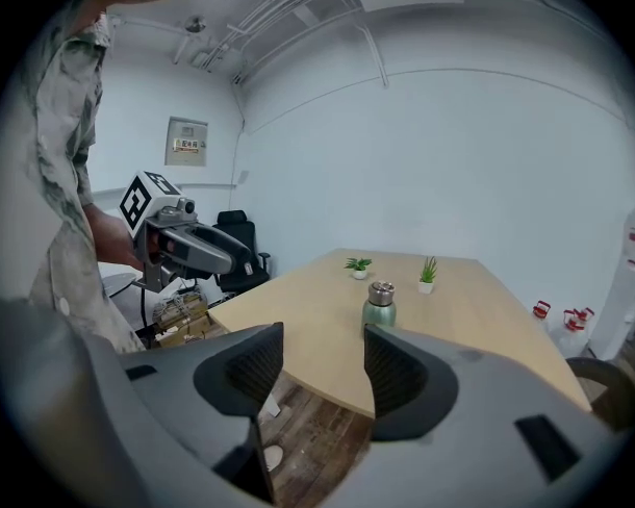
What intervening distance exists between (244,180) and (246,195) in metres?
0.204

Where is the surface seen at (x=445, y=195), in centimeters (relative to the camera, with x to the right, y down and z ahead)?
(84.5, -39.1, 83.1)

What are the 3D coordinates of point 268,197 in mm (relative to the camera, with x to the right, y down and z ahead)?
(-574, -656, 1721)

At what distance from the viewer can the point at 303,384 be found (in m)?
0.253

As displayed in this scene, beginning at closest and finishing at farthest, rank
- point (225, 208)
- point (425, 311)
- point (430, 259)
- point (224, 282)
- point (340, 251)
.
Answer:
point (425, 311) < point (430, 259) < point (340, 251) < point (224, 282) < point (225, 208)

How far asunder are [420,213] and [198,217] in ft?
7.417

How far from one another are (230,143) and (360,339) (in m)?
2.523

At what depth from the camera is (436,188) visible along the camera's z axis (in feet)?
2.796

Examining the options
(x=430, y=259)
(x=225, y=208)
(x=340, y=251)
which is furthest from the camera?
(x=225, y=208)

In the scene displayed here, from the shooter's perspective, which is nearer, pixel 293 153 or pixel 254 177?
pixel 293 153

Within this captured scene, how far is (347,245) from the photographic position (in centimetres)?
130.9

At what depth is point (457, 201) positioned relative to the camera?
2.607 feet

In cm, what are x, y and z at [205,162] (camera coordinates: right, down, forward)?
(-137.3, -110.6, 153.1)

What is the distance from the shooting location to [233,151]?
1.773 m

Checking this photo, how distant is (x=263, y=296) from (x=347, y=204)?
3.187ft

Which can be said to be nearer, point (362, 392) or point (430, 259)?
point (362, 392)

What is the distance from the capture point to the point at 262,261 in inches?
73.85

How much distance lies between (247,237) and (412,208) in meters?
1.868

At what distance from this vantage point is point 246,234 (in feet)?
6.397

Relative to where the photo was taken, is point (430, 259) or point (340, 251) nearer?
point (430, 259)

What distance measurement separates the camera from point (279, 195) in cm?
161.9

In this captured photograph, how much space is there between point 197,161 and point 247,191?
2.393 feet

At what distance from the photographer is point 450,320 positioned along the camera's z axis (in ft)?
1.147
